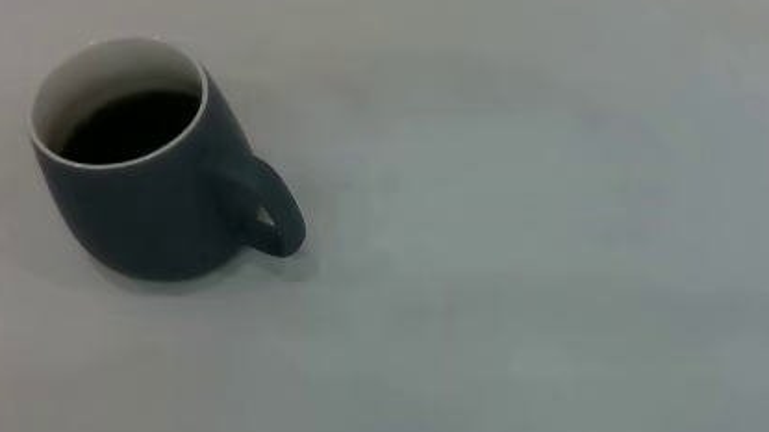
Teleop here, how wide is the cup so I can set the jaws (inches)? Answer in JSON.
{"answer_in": 4}
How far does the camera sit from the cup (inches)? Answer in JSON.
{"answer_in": 20}
